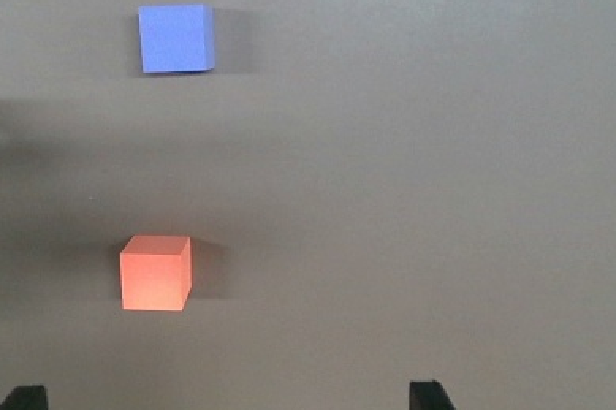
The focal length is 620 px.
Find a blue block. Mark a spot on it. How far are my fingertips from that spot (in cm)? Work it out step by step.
Where the fingertips would meet: at (229, 393), depth ≈ 16.4 cm
Blue block: at (176, 32), depth ≈ 56.0 cm
Ahead = object depth - fingertip depth = 56.0 - 16.4 = 39.6 cm
Right of the fingertips ≈ -7.4 cm
Down from the fingertips ≈ -18.6 cm
Straight-line distance = sqrt(ahead^2 + right^2 + down^2) = sqrt(39.6^2 + (-7.4)^2 + (-18.6)^2) = 44.4 cm
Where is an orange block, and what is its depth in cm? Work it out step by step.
Location: (155, 261)
Opposite edges: (155, 236), (155, 309)
Size in pixels = 309 - 236 = 73 px
Actual size ≈ 7.6 cm
Depth = focal length * actual size / size in pixels = 620 * 7.6 / 73 = 64.5 cm
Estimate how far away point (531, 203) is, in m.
0.637
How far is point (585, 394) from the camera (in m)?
0.683
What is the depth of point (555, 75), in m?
0.605
